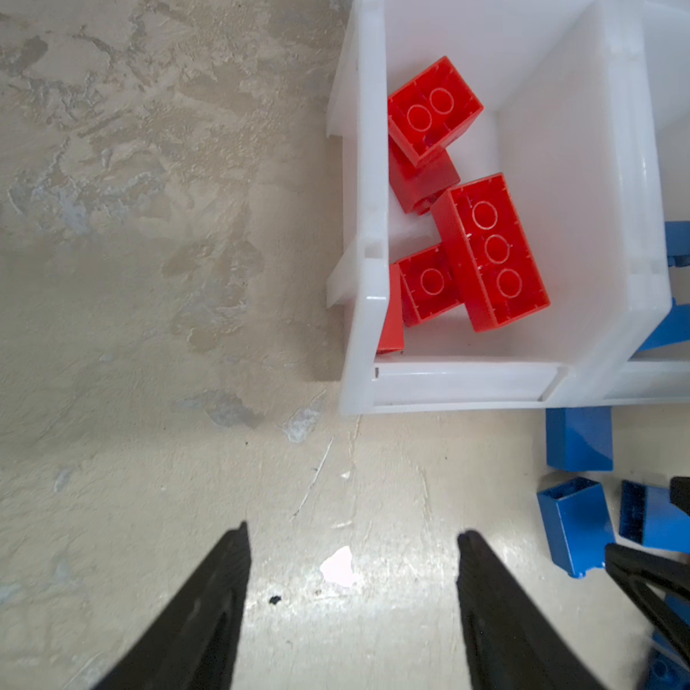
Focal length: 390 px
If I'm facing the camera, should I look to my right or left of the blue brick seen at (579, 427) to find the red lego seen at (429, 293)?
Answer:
right
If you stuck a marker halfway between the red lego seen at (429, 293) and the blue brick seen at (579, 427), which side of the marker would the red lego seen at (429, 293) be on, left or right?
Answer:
left
